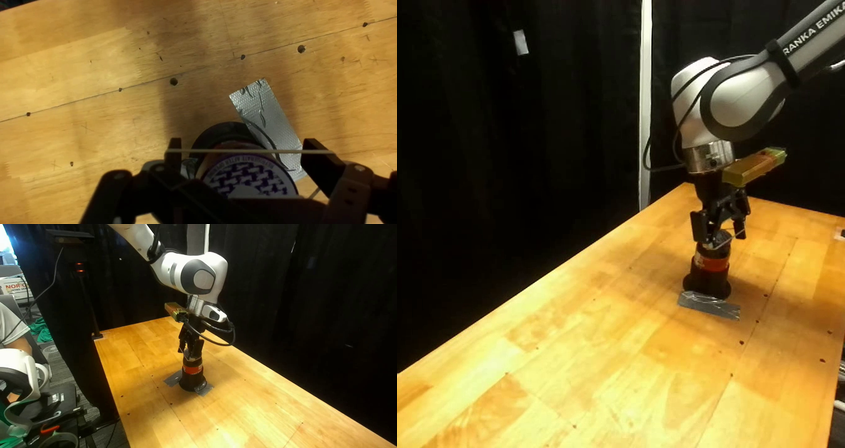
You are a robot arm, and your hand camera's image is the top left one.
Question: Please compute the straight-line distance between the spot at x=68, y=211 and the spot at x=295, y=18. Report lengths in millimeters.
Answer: Approx. 368 millimeters

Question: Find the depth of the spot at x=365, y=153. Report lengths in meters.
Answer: Approx. 0.264 meters

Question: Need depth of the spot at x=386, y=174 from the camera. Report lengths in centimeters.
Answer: Approx. 26.2 centimeters

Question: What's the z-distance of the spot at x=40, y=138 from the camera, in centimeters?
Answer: Approx. 29.4 centimeters

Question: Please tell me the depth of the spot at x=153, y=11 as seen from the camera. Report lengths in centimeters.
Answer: Approx. 28.6 centimeters

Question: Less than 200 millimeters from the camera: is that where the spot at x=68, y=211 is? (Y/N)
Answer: N

